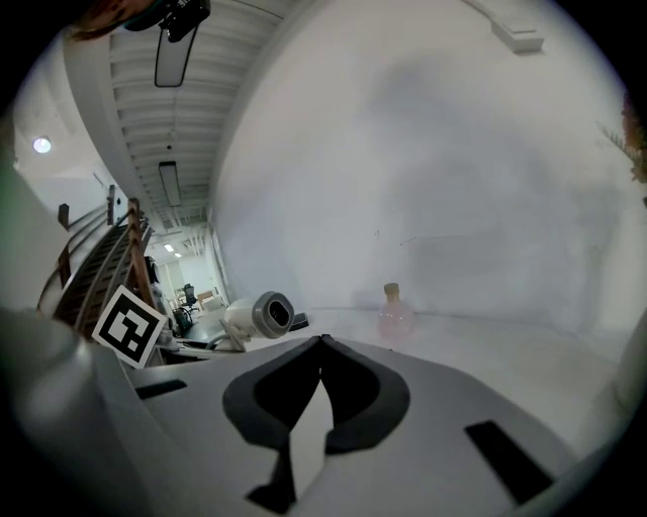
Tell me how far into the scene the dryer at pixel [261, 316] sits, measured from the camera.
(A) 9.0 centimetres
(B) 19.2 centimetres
B
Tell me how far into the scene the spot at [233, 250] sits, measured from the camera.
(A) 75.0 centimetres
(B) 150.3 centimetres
B
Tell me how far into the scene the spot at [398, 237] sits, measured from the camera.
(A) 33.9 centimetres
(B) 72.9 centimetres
A
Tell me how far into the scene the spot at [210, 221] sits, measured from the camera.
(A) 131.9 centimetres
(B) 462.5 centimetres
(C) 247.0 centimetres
C
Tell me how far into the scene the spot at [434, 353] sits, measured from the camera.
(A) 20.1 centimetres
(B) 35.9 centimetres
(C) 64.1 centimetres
A
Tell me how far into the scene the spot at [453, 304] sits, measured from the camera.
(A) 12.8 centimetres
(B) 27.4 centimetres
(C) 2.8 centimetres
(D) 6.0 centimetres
B
